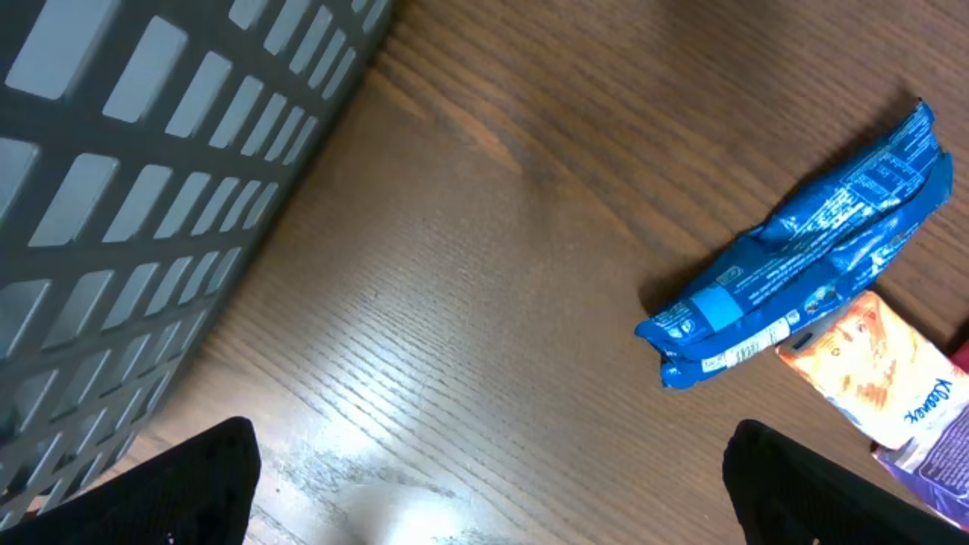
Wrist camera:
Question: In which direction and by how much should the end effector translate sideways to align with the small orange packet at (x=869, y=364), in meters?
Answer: 0.198 m right

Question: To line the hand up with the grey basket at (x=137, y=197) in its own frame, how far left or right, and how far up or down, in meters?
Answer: 0.102 m left; 0.029 m up

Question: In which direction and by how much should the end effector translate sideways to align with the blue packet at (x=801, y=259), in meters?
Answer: 0.165 m right

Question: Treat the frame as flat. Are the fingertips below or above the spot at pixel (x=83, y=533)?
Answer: above

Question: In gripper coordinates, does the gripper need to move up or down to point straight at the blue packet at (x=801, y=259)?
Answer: down

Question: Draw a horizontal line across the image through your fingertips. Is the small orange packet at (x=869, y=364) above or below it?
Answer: above

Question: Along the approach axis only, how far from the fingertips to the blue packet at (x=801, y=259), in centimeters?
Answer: 16.2 cm

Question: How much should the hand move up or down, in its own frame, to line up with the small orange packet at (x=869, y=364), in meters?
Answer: 0.080 m down

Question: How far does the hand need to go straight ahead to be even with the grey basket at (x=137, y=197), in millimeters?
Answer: 67 mm

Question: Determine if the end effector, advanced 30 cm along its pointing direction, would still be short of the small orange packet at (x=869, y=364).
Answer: no

